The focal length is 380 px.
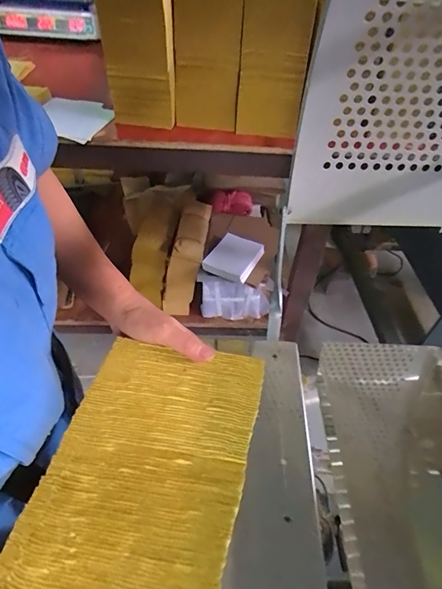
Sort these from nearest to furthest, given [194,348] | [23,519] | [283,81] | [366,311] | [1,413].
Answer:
[1,413], [23,519], [194,348], [283,81], [366,311]

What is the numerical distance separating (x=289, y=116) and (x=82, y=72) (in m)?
0.702

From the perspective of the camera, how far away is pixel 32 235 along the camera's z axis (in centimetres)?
24.2

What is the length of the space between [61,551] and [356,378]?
0.522 meters

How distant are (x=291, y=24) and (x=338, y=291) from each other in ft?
3.753

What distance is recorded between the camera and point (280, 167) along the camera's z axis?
2.367 feet

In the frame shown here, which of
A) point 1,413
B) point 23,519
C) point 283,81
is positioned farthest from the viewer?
point 283,81

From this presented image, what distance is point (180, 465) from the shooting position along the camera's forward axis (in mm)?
326

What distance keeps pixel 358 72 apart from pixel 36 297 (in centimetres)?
46.7

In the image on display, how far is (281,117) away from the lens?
0.674 metres

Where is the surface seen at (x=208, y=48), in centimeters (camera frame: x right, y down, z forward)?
(-2.2, -43.3, 67.2)

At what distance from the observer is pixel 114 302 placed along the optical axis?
411mm

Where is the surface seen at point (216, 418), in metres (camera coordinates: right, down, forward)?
(-0.005, 0.114, 0.354)

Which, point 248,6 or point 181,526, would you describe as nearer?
point 181,526

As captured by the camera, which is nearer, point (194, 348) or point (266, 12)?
point (194, 348)

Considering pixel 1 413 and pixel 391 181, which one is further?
pixel 391 181

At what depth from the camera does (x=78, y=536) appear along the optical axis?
0.289m

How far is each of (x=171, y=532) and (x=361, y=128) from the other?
0.545 meters

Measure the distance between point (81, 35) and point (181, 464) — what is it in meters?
1.146

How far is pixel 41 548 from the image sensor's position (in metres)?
0.283

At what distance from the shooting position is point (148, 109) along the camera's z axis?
2.274ft

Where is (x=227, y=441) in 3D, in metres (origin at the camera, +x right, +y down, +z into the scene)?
(0.006, 0.130, 0.339)

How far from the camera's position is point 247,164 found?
2.453 feet
